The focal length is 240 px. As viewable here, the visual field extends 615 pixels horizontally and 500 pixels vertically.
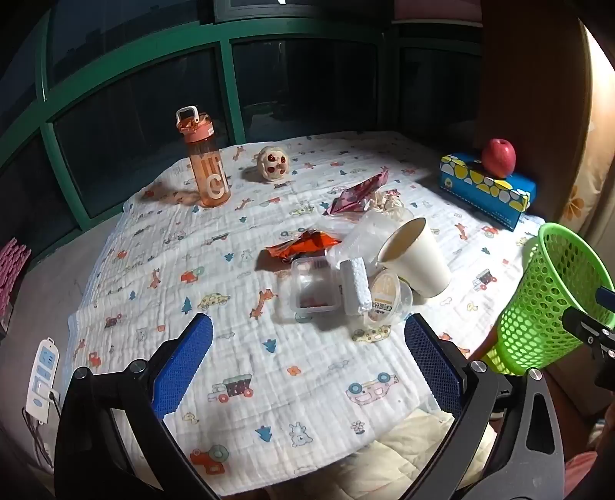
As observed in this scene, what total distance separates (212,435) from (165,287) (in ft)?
0.82

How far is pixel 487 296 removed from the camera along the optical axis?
267 mm

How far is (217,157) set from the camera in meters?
0.46

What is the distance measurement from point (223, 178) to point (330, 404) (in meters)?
0.47

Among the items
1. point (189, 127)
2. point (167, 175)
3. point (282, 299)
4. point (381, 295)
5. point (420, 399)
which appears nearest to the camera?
point (420, 399)

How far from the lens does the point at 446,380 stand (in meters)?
0.06

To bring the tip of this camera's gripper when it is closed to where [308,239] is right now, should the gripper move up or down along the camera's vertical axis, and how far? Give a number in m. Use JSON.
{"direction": "up", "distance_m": 0.049}

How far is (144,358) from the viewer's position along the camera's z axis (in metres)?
0.24

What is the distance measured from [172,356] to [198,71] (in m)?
0.74

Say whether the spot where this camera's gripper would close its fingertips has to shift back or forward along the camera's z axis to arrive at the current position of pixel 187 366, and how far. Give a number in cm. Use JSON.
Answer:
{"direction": "back", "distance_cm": 5.1}

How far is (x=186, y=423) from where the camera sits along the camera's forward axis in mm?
181

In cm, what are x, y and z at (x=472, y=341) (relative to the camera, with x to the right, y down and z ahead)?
(20.0, 11.4, 22.4)

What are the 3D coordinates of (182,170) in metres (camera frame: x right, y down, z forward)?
(-0.386, -0.237, 0.622)

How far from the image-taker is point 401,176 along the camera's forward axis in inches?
22.03

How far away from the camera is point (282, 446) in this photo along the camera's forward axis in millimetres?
167

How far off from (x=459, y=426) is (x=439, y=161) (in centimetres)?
77.0

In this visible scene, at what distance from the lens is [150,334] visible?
27.0 cm

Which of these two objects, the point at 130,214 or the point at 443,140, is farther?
the point at 443,140

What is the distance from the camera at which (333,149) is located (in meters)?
0.73

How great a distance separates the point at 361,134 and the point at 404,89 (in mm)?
292

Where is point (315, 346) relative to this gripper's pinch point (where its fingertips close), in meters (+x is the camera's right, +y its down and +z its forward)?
(0.007, 0.077, 0.125)

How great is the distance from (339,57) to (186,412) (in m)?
0.99

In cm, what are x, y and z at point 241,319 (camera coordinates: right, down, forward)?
(-8.9, 9.2, 28.9)

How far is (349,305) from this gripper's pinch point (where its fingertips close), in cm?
12.9

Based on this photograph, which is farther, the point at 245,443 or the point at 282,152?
the point at 282,152

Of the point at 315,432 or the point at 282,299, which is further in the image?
the point at 282,299

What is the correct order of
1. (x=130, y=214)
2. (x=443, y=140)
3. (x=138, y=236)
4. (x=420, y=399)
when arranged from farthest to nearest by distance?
(x=443, y=140) > (x=130, y=214) > (x=138, y=236) > (x=420, y=399)
